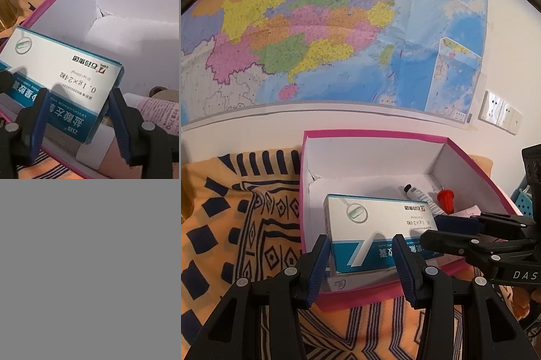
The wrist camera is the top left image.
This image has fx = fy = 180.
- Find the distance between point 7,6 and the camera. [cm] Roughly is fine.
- Roughly 42 centimetres
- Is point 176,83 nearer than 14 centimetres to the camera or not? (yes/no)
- No
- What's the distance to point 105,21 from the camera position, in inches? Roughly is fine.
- Roughly 12 inches
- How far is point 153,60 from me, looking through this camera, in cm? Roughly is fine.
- Roughly 23 centimetres
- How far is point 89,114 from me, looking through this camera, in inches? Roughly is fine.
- Roughly 5 inches
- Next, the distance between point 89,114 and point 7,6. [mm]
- Roughly 445 millimetres
